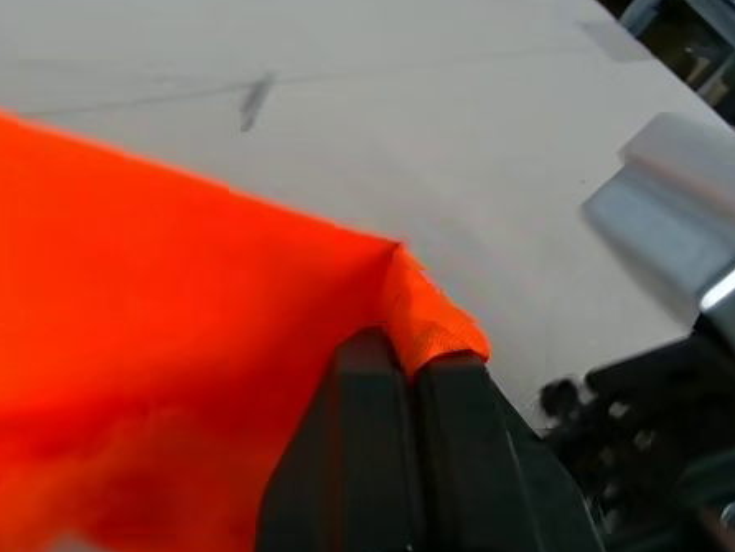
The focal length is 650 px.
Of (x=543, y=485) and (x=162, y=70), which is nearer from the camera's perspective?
(x=543, y=485)

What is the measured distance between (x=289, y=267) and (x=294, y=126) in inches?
8.12

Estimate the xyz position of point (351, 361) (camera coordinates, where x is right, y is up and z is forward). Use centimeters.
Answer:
(-0.2, -1.0, 7.7)

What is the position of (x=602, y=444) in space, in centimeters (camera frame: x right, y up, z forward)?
(5.4, -3.9, 15.3)

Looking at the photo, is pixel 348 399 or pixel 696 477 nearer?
pixel 348 399

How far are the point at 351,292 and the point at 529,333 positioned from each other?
0.647 ft

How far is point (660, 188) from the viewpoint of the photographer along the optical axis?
13.1 cm

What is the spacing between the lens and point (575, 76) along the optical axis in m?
0.52

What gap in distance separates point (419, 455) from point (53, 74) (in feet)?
0.78

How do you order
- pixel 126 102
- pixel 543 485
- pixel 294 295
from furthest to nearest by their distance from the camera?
pixel 126 102 → pixel 294 295 → pixel 543 485

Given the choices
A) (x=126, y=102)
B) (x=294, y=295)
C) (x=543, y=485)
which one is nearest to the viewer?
(x=543, y=485)

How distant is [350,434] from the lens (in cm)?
6.6

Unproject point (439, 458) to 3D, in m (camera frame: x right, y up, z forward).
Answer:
(0.007, -0.018, 0.063)

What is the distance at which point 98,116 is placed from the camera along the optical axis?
0.24 metres

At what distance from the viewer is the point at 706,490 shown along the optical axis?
129 mm

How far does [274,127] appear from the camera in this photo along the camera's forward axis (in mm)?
290

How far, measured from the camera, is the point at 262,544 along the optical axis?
58 mm

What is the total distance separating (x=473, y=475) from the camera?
0.202 feet

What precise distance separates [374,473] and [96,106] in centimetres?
22.7

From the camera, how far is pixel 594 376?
165 mm

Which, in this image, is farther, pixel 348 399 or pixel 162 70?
pixel 162 70

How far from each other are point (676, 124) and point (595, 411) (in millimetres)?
69
